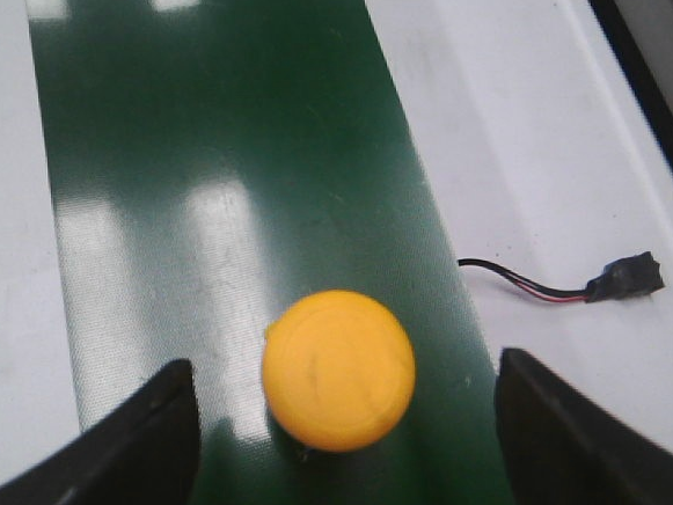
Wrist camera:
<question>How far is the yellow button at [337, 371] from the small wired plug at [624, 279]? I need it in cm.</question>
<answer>Approx. 22.2 cm.</answer>
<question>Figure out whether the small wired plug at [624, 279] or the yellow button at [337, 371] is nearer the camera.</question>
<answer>The yellow button.</answer>
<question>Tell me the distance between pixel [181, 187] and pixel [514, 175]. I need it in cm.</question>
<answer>Approx. 19.2 cm.</answer>
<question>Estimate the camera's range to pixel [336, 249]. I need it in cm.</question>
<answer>Approx. 22.3 cm.</answer>
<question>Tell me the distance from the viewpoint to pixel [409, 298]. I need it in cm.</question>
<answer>Approx. 22.1 cm.</answer>
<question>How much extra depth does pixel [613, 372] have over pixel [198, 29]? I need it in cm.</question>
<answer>Approx. 4.5 cm.</answer>
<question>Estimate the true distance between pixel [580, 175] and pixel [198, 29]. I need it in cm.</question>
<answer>Approx. 22.4 cm.</answer>
